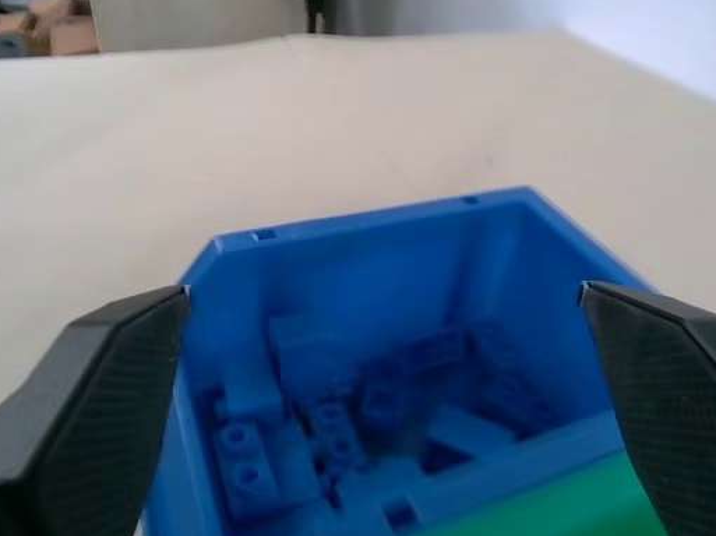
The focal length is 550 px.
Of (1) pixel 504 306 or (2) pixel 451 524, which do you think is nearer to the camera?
(2) pixel 451 524

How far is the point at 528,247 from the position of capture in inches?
8.98

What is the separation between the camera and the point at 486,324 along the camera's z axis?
0.824ft

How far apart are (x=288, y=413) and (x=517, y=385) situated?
0.314 feet

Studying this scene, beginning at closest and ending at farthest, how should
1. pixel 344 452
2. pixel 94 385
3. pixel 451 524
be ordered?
pixel 94 385, pixel 451 524, pixel 344 452

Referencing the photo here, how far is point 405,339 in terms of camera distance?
0.240 m

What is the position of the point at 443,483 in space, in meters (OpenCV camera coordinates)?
(0.020, 0.050, 0.127)

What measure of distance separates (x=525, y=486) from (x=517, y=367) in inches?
4.48

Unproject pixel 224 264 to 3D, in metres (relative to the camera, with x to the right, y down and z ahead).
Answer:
(-0.045, -0.001, 0.187)

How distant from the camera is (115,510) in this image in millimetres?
69

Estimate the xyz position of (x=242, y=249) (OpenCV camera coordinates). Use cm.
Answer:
(-3.9, -0.6, 18.6)

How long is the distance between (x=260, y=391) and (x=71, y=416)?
0.490 feet

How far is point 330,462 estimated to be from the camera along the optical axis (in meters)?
0.202

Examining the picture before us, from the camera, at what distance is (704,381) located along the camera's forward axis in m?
0.068

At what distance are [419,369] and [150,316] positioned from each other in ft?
0.562

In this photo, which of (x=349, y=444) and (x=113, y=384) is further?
(x=349, y=444)

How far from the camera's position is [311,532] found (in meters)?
0.118

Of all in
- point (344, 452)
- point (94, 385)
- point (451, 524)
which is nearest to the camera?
point (94, 385)

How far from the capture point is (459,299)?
244 mm

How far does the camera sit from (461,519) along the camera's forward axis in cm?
12.1

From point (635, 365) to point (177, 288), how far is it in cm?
7.6

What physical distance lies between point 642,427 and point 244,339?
5.91 inches

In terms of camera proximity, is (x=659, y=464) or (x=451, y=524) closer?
(x=659, y=464)
